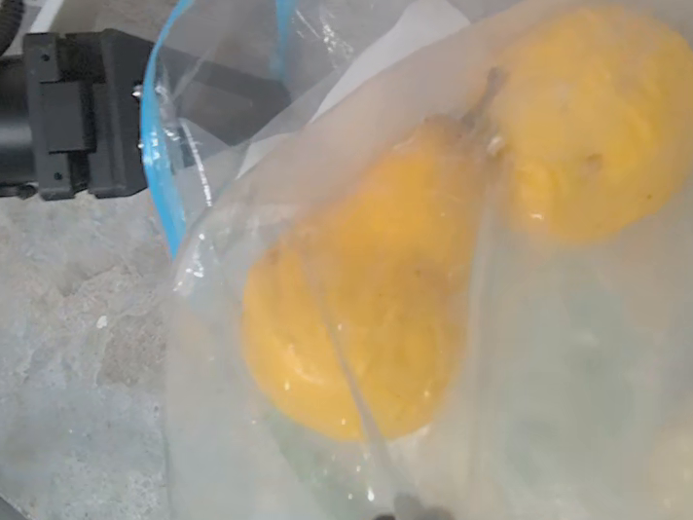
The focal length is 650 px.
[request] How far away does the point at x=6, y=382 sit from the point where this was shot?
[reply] ~47.1 centimetres
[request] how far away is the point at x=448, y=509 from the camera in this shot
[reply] ~9.5 centimetres
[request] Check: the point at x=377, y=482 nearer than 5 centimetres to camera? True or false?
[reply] False
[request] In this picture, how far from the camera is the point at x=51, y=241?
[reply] ~44.8 centimetres
